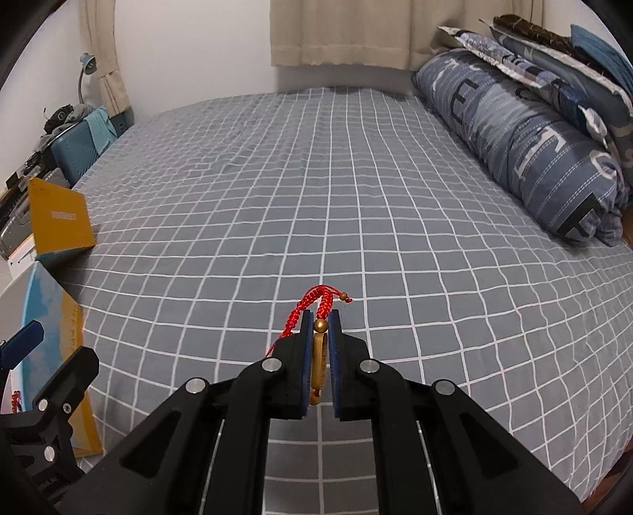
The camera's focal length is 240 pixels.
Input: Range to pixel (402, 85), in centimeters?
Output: Approximately 83.3 cm
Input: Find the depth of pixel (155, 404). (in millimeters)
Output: Approximately 172 mm
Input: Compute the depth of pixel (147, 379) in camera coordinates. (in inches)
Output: Approximately 7.4 in
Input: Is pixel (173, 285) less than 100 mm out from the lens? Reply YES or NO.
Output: NO
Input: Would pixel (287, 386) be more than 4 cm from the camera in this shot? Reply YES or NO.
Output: YES
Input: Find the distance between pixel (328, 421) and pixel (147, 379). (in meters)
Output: Approximately 0.196 m
